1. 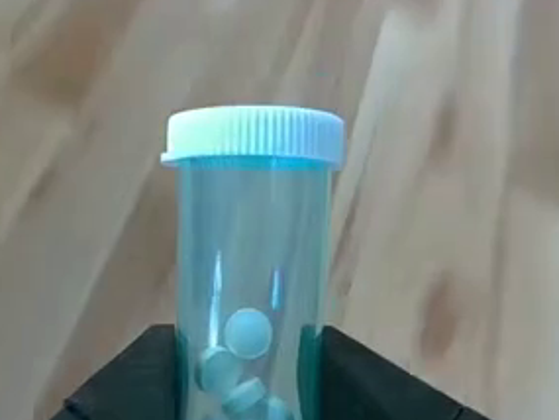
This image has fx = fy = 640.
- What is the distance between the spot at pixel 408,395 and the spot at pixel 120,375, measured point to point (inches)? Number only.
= 1.4
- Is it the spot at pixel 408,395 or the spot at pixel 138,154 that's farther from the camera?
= spot at pixel 138,154
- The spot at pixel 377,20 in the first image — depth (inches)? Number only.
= 16.1
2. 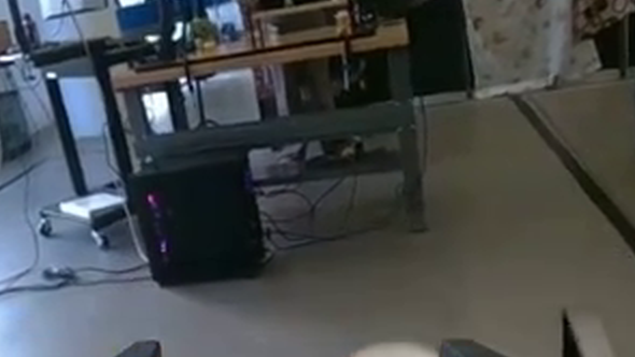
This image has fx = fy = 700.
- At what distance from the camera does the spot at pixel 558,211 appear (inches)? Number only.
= 124.6
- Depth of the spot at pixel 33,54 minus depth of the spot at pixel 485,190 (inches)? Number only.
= -18.3
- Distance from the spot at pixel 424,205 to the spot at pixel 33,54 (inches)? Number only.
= 75.6
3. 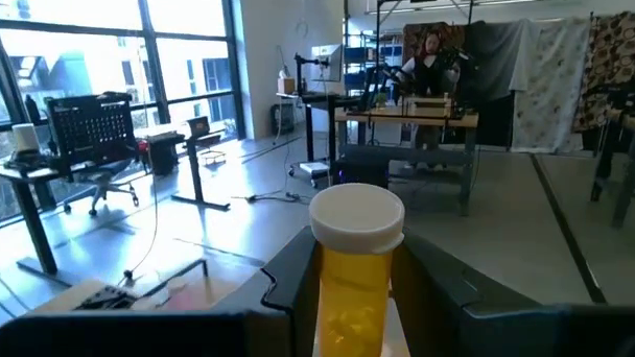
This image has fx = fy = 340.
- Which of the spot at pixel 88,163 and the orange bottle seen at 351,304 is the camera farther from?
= spot at pixel 88,163
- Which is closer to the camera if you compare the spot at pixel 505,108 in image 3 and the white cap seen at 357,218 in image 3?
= white cap seen at 357,218 in image 3
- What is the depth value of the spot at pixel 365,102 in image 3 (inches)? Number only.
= 125.6
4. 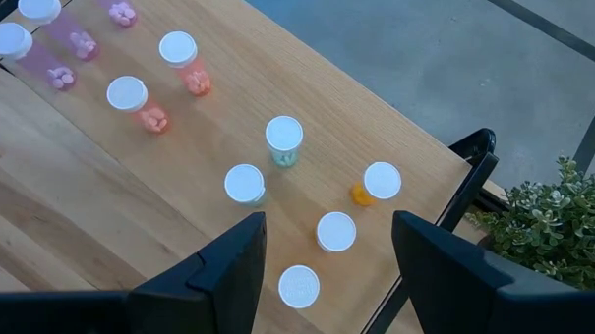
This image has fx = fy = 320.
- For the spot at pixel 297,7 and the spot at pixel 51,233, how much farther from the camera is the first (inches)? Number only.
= 41.6
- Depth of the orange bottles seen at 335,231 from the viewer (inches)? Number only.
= 8.4
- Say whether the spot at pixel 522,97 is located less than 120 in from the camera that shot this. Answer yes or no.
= yes
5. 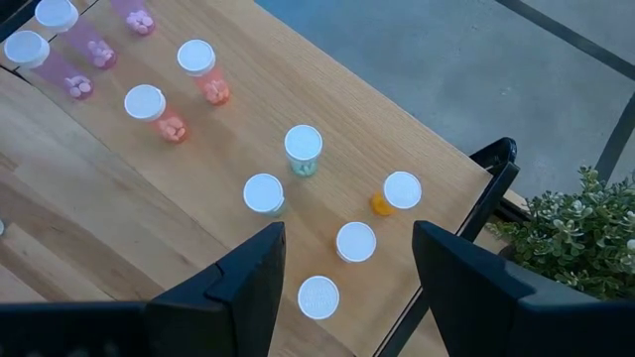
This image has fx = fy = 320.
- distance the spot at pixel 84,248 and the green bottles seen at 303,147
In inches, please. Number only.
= 13.7
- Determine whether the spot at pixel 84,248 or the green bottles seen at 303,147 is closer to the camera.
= green bottles seen at 303,147
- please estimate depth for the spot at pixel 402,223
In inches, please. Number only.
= 11.0
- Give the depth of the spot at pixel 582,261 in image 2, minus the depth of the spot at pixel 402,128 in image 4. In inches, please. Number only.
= 94.5
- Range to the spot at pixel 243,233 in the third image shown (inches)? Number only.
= 107.8
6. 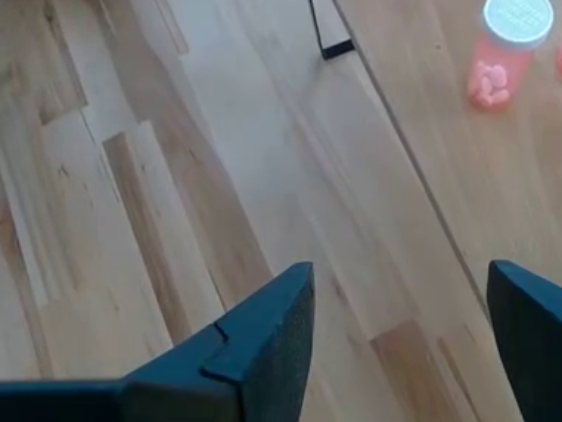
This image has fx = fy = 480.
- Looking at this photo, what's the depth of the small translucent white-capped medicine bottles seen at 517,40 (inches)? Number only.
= 6.5
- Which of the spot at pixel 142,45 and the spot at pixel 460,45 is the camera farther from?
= spot at pixel 142,45
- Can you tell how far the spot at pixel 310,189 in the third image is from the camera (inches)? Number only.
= 139.3
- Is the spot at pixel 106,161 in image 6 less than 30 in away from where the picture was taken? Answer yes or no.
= yes
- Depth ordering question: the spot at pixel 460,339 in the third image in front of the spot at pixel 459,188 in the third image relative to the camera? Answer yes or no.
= yes
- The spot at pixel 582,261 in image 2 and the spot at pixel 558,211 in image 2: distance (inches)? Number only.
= 19.8
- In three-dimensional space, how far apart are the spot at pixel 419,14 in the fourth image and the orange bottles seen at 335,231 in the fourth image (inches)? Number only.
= 62.6
